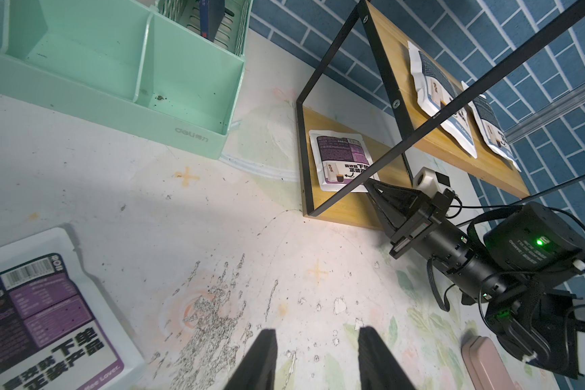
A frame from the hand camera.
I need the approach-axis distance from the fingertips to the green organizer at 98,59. approx. 19.3 centimetres
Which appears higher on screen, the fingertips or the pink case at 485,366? the fingertips
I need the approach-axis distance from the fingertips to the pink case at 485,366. approx. 14.9 centimetres
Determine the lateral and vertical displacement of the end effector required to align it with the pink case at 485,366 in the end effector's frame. 27.1 centimetres to the right, 29.6 centimetres down
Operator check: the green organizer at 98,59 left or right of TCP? left
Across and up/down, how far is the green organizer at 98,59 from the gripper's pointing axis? 21.2 centimetres to the left, 10.4 centimetres up
